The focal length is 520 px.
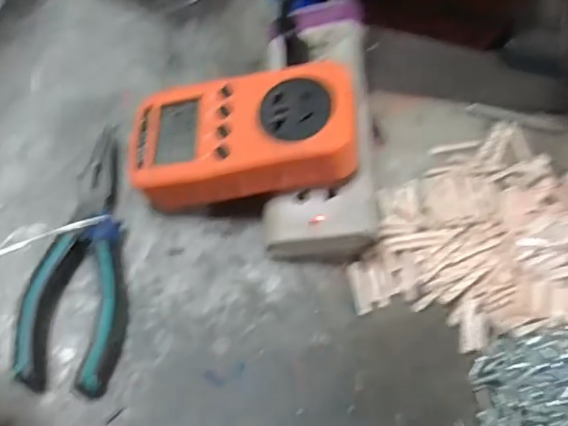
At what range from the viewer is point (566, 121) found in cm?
36.4

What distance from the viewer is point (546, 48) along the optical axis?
38.7 cm

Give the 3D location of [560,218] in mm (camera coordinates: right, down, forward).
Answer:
(159, 3, 325)

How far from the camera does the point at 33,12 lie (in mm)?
370

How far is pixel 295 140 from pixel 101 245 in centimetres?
12.2

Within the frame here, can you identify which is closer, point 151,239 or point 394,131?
point 151,239

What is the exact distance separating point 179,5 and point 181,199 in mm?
183

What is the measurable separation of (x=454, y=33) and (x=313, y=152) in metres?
0.192

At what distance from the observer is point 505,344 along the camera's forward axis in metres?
0.296

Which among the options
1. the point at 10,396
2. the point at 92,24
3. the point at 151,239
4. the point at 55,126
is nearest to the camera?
the point at 10,396

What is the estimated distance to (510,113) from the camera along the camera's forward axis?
0.365 metres

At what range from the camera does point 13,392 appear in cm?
26.3

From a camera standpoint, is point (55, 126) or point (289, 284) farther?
point (55, 126)

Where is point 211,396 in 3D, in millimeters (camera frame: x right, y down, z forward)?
(-39, 96, 271)

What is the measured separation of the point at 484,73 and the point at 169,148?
0.234 metres

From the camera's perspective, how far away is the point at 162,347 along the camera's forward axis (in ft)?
0.920

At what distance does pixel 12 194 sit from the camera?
0.314m

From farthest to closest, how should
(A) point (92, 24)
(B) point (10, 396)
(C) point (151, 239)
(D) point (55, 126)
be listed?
1. (A) point (92, 24)
2. (D) point (55, 126)
3. (C) point (151, 239)
4. (B) point (10, 396)

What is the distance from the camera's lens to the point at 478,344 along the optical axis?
0.297 metres

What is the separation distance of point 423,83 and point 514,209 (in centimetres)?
10.8

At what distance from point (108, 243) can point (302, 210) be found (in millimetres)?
111

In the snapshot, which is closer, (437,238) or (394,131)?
(437,238)

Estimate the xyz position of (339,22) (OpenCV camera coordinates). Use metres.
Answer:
(0.034, -0.125, 0.346)
